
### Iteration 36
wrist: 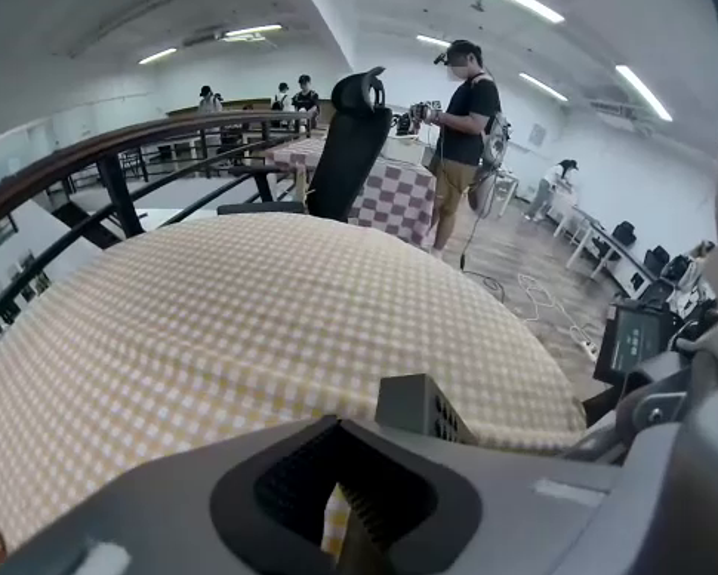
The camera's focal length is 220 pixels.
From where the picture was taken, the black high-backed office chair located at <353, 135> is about 71.7cm away.
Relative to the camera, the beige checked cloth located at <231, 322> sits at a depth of 23.6cm.
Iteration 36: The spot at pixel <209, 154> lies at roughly 289.5cm from the camera.

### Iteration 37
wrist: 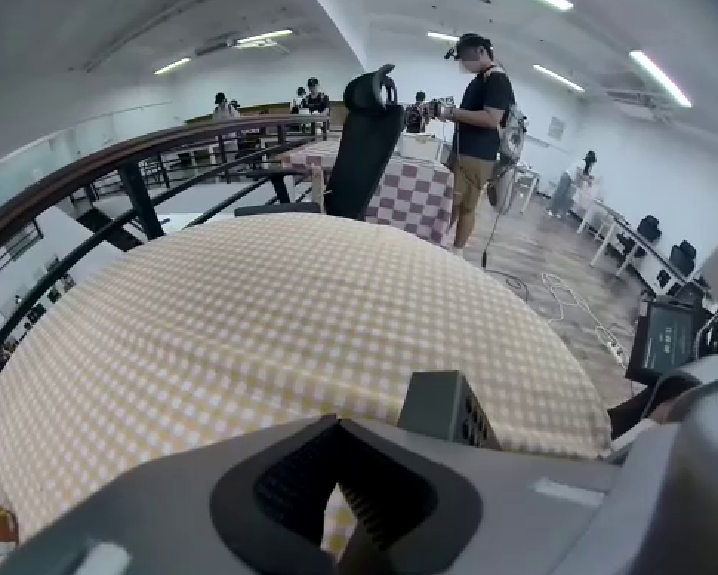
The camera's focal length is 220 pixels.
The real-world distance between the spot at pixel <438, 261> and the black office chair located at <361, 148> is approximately 59.2cm.
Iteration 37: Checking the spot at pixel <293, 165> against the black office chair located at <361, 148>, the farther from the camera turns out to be the spot at pixel <293, 165>.
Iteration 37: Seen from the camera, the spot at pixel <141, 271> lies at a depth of 30.0cm.
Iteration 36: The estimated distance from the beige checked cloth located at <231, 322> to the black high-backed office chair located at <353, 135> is 76.3cm.
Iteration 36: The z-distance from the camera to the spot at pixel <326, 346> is 23.9cm.
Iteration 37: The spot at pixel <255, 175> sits 95.6cm from the camera.
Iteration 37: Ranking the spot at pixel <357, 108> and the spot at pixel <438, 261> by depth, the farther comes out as the spot at pixel <357, 108>.
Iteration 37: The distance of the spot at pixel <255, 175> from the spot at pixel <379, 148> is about 63.1cm.
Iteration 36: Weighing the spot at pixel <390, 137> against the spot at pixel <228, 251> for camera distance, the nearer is the spot at pixel <228, 251>.
